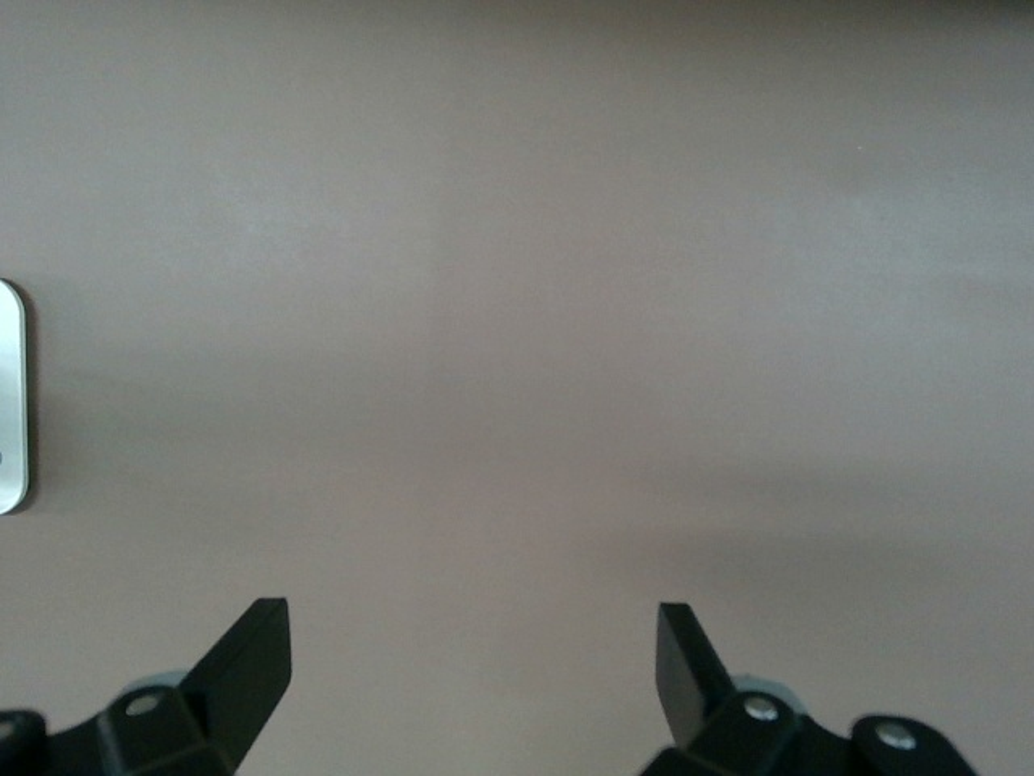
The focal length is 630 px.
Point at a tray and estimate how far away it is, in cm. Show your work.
Position in the image: (10, 396)
Opposite edges: (14, 290), (14, 508)
Size in the image = 508 - 290 = 218 px
Real size ≈ 20.0 cm
Distance = focal length × real size / size in the image = 630 × 20.0 / 218 = 57.8 cm
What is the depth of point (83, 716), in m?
0.610
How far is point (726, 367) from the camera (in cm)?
55.9
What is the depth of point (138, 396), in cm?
57.0
